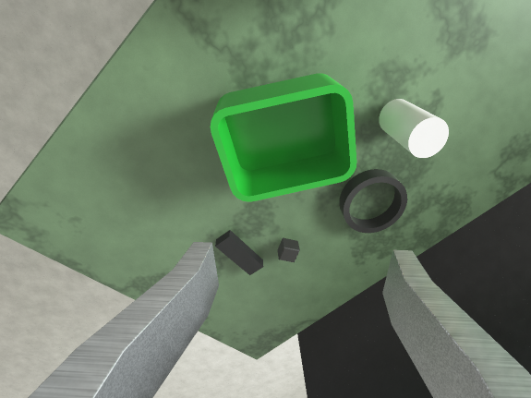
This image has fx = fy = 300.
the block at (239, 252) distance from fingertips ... 336 mm
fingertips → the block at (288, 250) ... 324 mm
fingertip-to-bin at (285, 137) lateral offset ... 26 mm left
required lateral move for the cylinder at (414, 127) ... Right
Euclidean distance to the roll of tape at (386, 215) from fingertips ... 358 mm
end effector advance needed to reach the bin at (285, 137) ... 277 mm
